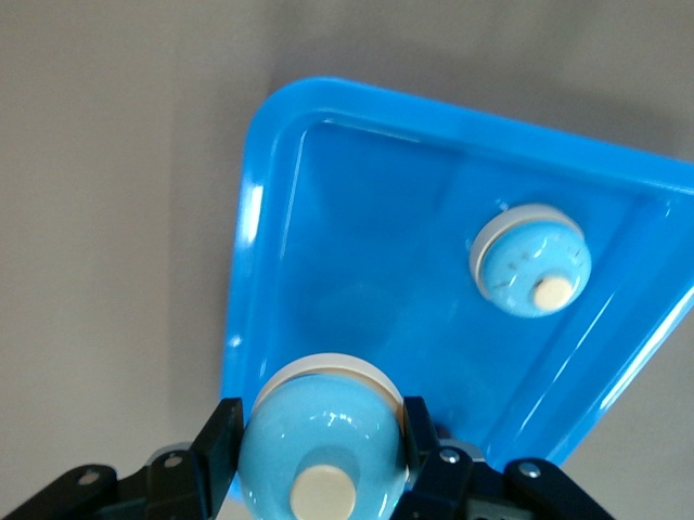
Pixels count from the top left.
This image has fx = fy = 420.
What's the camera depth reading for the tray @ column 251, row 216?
198 millimetres.
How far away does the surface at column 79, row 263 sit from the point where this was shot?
249 millimetres.
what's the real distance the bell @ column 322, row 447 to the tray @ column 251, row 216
112 millimetres.
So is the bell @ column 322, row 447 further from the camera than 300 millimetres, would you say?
No.
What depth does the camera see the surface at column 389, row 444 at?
136 millimetres.
